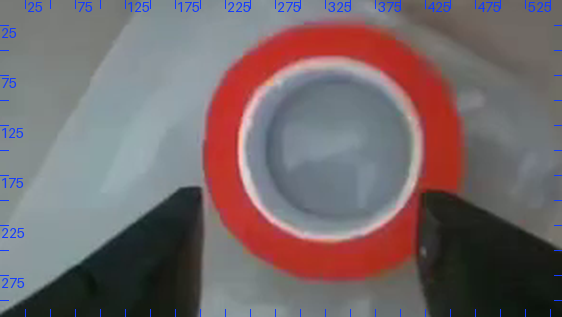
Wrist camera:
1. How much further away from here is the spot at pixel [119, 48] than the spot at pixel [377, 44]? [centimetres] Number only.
4.1
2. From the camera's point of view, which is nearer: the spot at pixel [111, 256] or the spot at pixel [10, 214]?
spot at pixel [111, 256]
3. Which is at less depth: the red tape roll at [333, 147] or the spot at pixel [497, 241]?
spot at pixel [497, 241]
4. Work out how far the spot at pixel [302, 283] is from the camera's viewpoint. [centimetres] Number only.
16.5
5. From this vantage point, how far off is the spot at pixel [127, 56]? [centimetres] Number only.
17.3
